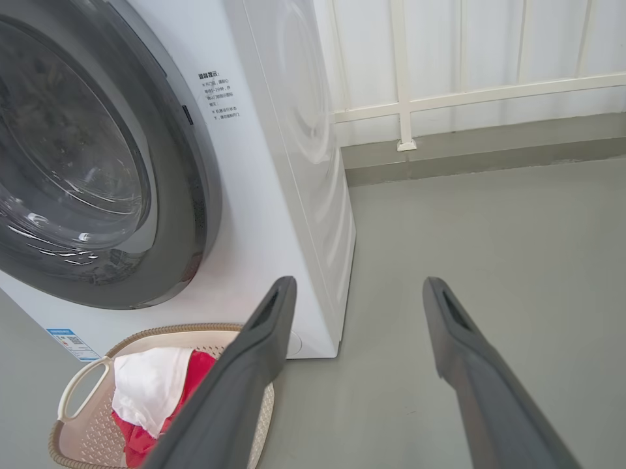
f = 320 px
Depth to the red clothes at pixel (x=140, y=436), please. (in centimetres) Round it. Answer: Along the camera's viewing axis, the red clothes at pixel (x=140, y=436) is 47 centimetres out.
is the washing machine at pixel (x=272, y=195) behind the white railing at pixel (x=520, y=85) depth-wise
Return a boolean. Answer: false
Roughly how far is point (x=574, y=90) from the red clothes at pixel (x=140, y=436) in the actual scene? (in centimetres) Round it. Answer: The estimated distance from the red clothes at pixel (x=140, y=436) to point (x=574, y=90) is 142 centimetres.
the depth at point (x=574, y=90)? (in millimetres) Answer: The range from the camera to point (x=574, y=90) is 944 millimetres.
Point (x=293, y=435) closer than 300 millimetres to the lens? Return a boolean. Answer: false
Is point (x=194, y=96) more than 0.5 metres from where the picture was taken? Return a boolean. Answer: false
